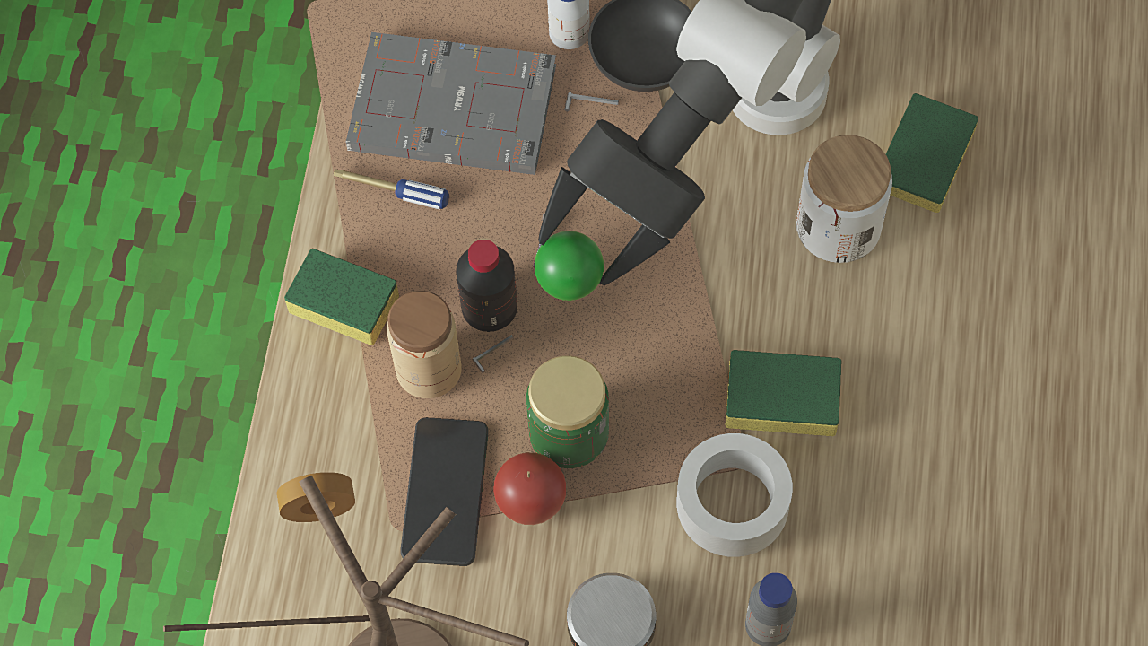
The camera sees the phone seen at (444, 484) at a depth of 2.14 m.
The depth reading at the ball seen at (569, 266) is 2.04 m.
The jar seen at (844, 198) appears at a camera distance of 2.14 m.
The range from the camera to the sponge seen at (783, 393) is 2.15 m.
